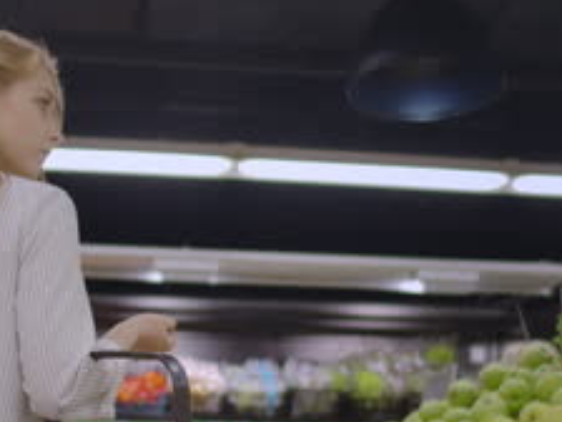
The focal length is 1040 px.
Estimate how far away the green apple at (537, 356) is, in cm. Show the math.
Opposite edges: (515, 359), (558, 356)
Actual size ≈ 11.0 cm
Apparent size = √((558 − 515)² + (359 − 356)²) = 43 px
Depth = focal length × actual size / apparent size = 1040 × 11.0 / 43 = 266.0 cm
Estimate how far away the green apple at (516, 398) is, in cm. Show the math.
Opposite edges: (506, 379), (523, 407)
Actual size ≈ 7.4 cm
Apparent size = √((523 − 506)² + (407 − 379)²) = 33 px
Depth = focal length × actual size / apparent size = 1040 × 7.4 / 33 = 233.2 cm
